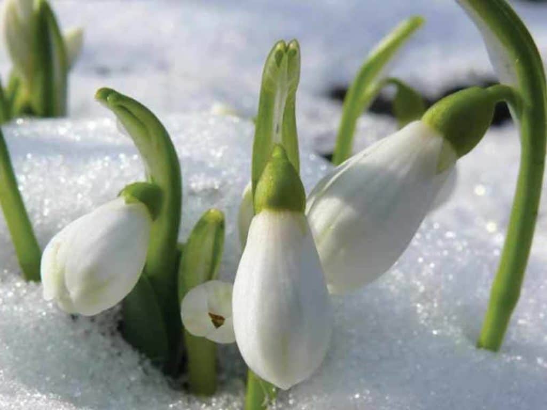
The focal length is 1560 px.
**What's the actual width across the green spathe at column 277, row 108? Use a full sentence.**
To grasp the green spathe at column 277, row 108, the gripper must open about 0.2 inches.

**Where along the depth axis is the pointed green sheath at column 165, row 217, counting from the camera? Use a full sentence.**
The depth of the pointed green sheath at column 165, row 217 is 9.8 inches.

